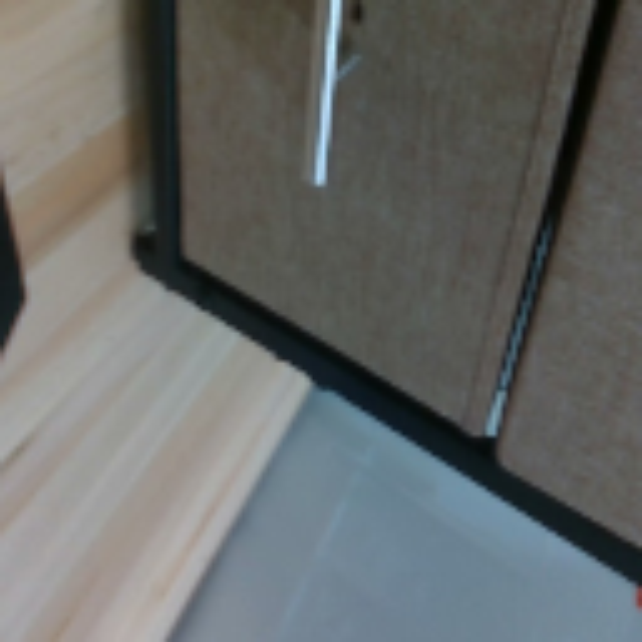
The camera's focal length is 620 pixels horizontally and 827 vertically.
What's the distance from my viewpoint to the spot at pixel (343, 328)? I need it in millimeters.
371
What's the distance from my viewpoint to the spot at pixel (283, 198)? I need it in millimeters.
356
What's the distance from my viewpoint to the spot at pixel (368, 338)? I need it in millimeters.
364
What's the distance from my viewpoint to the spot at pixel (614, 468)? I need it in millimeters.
321
